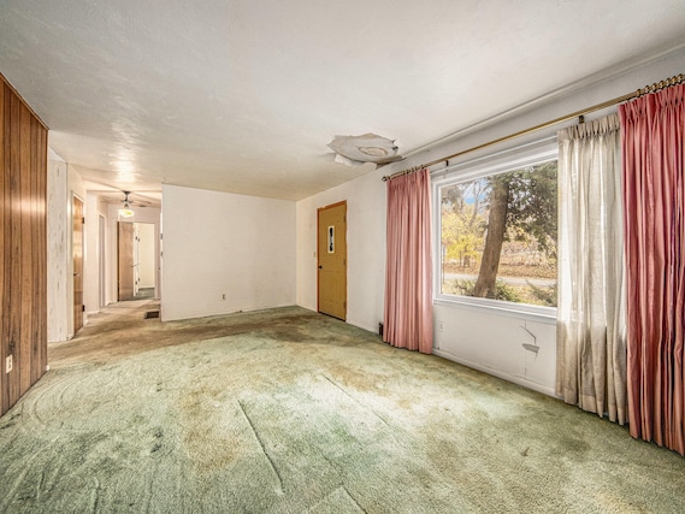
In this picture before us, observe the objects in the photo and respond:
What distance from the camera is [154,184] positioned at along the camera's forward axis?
200 inches

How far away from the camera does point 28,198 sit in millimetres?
2452

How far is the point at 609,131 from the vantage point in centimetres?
189

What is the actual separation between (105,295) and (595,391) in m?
8.24

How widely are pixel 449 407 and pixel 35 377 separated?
3.54 meters

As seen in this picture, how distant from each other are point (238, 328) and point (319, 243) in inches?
85.2

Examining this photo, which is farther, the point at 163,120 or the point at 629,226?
the point at 163,120

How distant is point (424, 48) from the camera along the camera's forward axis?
168 centimetres

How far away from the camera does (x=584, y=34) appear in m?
1.54

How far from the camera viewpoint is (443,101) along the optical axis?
2260mm

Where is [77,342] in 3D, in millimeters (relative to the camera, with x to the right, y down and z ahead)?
(-3456, 1121, 3854)

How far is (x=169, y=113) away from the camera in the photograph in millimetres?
2540

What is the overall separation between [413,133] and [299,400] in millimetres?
2699

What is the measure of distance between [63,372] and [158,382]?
3.50 ft

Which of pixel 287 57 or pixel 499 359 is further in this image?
pixel 499 359

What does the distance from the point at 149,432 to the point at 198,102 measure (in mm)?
2433

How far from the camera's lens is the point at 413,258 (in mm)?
3328

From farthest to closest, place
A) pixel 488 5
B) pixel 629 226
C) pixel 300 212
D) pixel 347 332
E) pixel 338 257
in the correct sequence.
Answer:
pixel 300 212 > pixel 338 257 > pixel 347 332 > pixel 629 226 > pixel 488 5

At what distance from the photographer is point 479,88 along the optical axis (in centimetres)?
207

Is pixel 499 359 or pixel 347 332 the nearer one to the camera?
pixel 499 359

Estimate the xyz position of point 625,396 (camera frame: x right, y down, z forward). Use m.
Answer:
(1.88, 0.93, 1.81)

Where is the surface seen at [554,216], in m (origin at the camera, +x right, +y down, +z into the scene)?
(1.82, -0.35, 2.36)

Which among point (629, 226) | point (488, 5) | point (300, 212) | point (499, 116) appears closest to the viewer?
point (488, 5)
